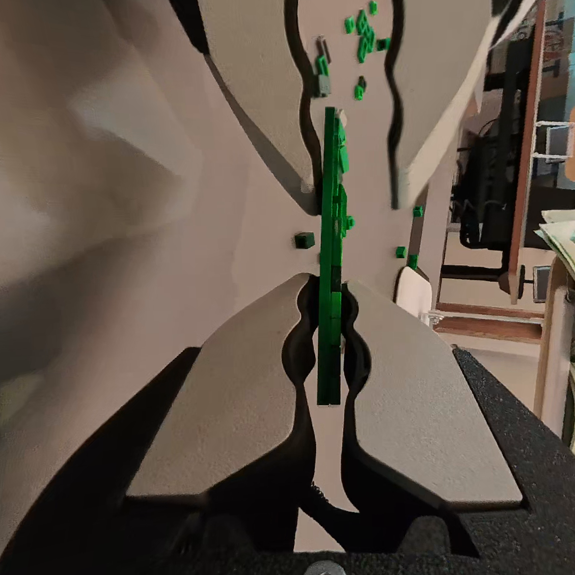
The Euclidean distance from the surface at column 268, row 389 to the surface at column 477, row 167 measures 230 cm.
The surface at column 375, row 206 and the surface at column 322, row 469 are 22 cm apart.
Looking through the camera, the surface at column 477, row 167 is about 204 cm away.
